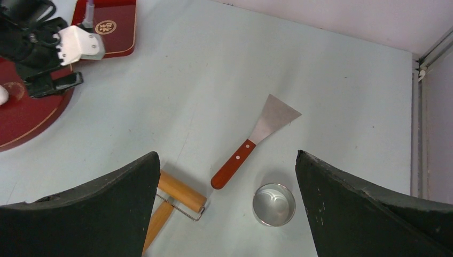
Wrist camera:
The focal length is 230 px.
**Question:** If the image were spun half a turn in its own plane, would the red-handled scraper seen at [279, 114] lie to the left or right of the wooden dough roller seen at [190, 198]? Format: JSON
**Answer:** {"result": "left"}

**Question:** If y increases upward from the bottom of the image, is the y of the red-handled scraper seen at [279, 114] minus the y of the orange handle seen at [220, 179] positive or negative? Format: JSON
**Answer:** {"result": "positive"}

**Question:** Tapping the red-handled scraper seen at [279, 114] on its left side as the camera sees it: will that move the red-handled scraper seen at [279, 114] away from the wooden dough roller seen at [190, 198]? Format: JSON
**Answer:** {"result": "yes"}

